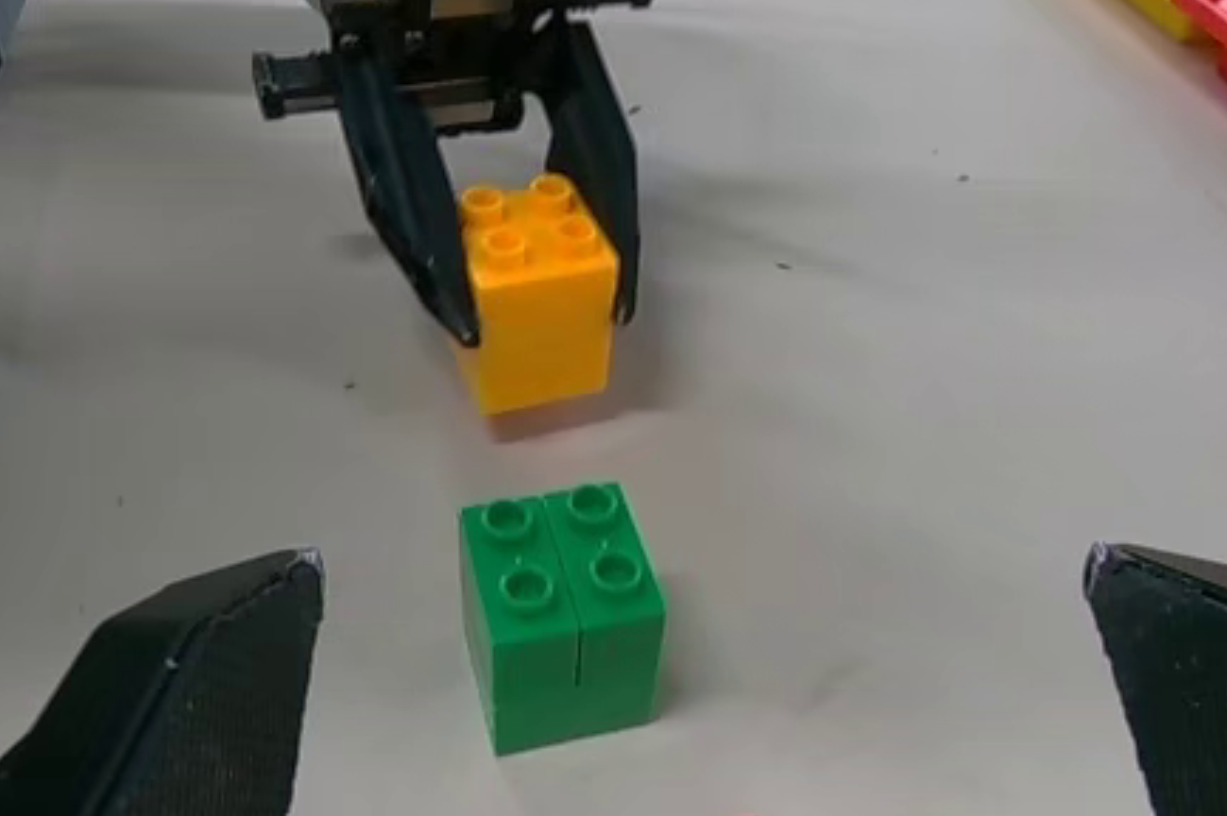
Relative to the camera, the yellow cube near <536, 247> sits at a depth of twenty-three centimetres.
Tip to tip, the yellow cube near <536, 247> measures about five centimetres.
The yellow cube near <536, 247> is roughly three centimetres across.
